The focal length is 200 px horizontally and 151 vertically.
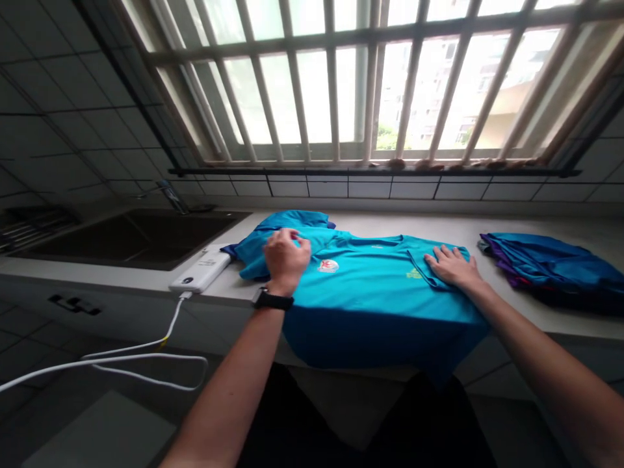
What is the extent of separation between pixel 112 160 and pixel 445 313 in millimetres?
1296

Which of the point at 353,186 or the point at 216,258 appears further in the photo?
the point at 353,186

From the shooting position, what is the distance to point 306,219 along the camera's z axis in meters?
0.573

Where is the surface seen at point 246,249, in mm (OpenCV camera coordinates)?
(-148, 48, 489)

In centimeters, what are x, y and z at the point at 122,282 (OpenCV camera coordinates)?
(-45.3, 15.7, 55.0)

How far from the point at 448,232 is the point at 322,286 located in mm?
434

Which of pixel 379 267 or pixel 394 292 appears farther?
pixel 379 267

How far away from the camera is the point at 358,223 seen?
0.690 metres

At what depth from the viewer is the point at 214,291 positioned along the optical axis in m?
0.447

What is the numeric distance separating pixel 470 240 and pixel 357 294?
1.263ft

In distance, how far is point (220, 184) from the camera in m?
0.863

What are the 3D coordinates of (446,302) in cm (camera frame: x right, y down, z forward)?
(24.8, 16.7, 34.4)

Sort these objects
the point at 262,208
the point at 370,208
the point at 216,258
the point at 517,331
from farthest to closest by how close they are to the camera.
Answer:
the point at 262,208 > the point at 370,208 > the point at 216,258 > the point at 517,331

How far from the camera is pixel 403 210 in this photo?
749 millimetres

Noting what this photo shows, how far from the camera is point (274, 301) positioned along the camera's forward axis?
1.005 feet

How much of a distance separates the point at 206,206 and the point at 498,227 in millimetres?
1040

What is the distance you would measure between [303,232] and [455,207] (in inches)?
22.17

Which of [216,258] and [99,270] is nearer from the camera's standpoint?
[216,258]

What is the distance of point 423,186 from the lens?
0.655 m

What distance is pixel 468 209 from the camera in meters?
0.670

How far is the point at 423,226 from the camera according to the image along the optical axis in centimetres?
61.4

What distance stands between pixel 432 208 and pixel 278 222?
55.5cm

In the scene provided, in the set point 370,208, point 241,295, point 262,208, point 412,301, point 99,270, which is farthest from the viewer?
point 262,208
